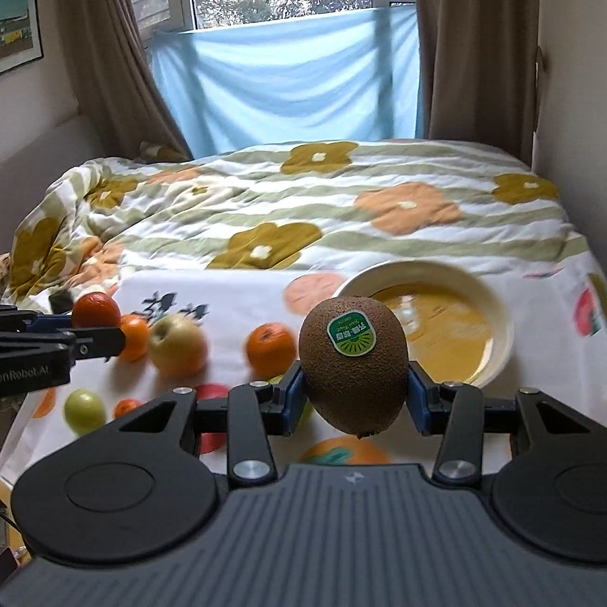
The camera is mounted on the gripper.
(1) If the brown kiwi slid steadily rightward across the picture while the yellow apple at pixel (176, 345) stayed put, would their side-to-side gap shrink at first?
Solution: No
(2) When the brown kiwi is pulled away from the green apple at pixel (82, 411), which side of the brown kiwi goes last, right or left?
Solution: Left
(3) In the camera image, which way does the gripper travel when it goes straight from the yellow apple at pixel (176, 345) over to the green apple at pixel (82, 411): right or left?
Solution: Left
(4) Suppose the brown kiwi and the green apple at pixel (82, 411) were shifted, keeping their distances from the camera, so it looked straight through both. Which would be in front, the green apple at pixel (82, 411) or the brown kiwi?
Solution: The brown kiwi
